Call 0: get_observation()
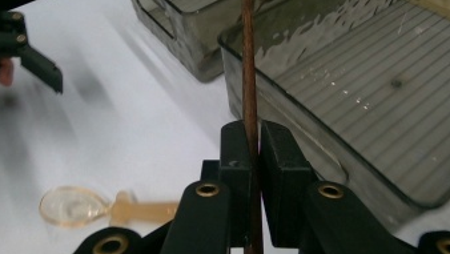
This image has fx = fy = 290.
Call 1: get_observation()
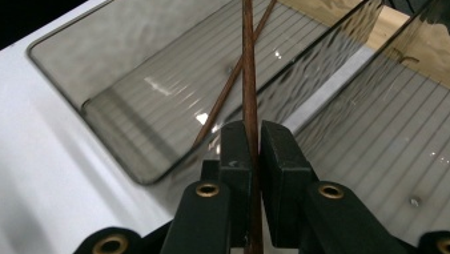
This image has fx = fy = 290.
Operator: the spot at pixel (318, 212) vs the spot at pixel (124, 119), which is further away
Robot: The spot at pixel (124, 119).
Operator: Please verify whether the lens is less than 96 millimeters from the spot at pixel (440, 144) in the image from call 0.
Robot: No.
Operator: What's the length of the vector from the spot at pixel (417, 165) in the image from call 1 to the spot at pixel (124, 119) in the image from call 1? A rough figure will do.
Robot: 244 millimeters.
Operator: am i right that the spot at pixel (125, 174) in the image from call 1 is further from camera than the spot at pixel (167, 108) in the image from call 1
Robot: No.
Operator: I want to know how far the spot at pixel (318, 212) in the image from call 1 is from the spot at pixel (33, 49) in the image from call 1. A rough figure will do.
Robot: 231 millimeters.
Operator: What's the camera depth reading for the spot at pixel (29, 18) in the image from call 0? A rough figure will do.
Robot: 379 millimeters.
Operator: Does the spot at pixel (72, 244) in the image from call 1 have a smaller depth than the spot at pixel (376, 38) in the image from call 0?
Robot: Yes.
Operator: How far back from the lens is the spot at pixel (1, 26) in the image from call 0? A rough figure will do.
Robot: 229 millimeters.
